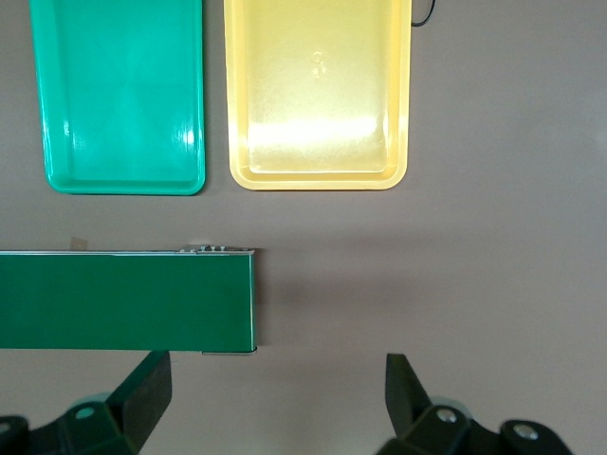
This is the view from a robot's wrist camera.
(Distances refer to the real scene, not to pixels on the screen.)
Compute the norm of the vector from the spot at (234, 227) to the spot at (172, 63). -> 26.9 cm
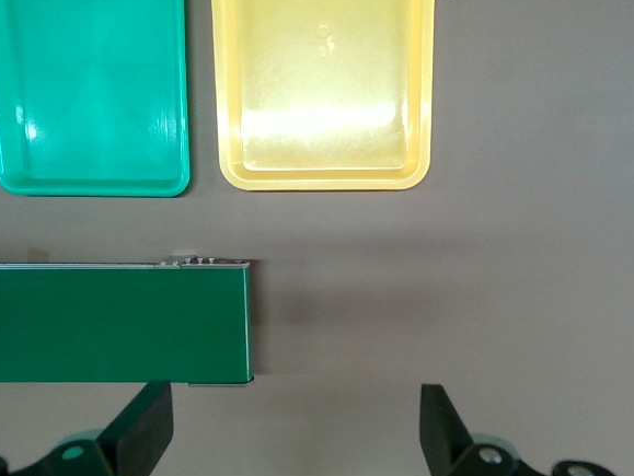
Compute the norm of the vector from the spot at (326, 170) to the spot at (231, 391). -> 34.4 cm
